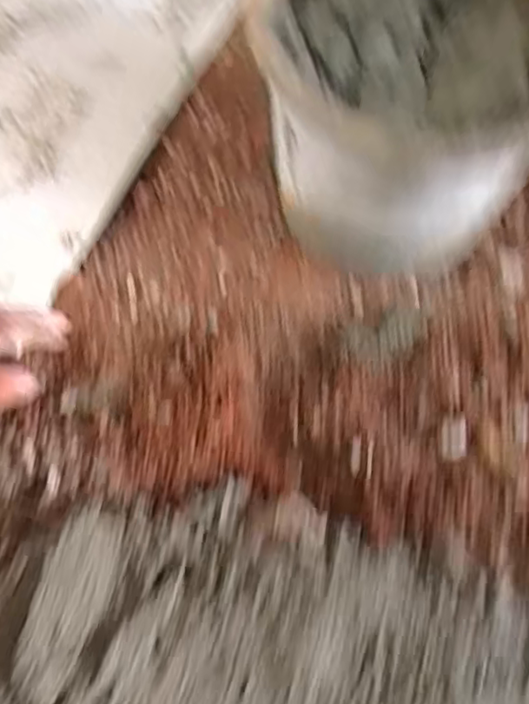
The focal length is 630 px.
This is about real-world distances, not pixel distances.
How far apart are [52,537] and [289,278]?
32.4 cm

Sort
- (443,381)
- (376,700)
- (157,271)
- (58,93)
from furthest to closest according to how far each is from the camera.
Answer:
(58,93) > (157,271) > (443,381) > (376,700)

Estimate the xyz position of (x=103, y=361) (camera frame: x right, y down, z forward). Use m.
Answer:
(-0.140, 0.010, 0.553)

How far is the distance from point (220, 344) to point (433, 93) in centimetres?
26.3

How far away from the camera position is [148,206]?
0.652 meters

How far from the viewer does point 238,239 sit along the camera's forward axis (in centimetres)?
63.0

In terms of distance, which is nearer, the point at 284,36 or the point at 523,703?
the point at 523,703

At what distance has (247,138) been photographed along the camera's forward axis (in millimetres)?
677

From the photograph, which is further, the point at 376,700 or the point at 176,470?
the point at 176,470

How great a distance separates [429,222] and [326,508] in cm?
24.8

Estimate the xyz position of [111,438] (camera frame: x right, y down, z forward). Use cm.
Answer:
(-12.7, 7.3, 52.1)

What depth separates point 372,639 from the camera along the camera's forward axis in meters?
0.429

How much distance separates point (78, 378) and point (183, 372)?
91 millimetres

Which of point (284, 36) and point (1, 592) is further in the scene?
point (284, 36)

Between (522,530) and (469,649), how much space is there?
10.8 centimetres

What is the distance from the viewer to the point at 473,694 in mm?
414

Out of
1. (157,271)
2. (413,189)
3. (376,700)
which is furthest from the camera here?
(157,271)

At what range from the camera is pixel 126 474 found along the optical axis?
1.656ft

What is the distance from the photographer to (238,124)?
2.259 ft

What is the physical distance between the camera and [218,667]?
1.363ft

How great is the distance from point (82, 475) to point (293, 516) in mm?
172

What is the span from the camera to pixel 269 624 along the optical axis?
16.98 inches

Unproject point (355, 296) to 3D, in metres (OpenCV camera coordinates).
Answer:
(0.084, -0.050, 0.601)
